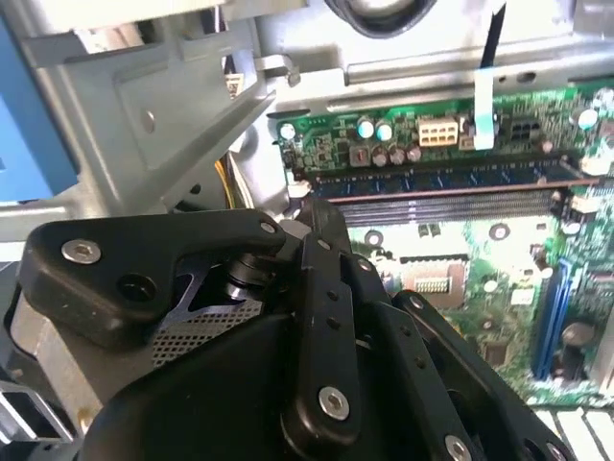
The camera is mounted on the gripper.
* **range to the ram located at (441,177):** 19.3 cm
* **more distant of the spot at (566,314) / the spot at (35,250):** the spot at (566,314)
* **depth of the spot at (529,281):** 24.0 cm
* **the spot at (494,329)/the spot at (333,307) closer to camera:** the spot at (333,307)
